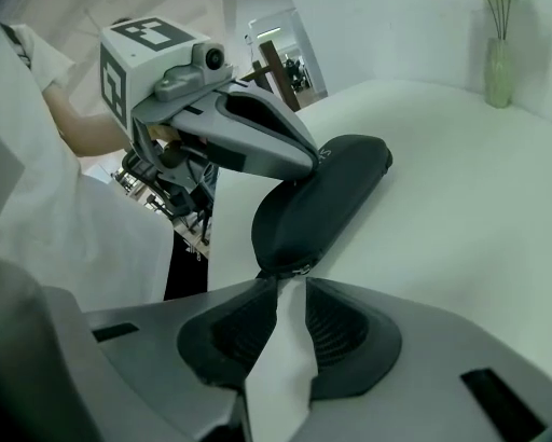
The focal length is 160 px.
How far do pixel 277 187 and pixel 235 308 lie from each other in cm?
9.1

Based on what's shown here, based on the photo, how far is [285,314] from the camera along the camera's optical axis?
127mm

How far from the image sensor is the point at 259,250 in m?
0.116

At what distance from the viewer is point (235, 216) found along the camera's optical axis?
236 millimetres

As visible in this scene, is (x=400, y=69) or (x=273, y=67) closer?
(x=400, y=69)

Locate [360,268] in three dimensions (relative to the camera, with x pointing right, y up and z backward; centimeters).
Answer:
(6.6, -3.9, -11.8)

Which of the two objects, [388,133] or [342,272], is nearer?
[342,272]

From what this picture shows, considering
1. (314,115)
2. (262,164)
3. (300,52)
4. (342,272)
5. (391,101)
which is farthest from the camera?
(300,52)

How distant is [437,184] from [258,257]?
182mm

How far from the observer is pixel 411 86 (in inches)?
9.57

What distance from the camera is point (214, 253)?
0.682 feet

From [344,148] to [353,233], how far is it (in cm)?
7.6

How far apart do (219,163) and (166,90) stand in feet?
0.204

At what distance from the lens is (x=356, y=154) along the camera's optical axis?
0.117 meters

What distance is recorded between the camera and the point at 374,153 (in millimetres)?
118

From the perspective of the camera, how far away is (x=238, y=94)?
10.7 cm

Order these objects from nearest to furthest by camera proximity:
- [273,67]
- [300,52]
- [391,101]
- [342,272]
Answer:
[342,272]
[391,101]
[273,67]
[300,52]

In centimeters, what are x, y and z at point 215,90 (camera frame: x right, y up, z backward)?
(-5.1, 10.2, -10.2)

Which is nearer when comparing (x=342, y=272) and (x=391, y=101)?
(x=342, y=272)

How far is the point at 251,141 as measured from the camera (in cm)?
9.2

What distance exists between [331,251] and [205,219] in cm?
165.7

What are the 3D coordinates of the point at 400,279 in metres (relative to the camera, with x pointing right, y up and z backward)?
(0.089, -0.046, -0.098)

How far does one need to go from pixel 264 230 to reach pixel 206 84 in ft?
0.399
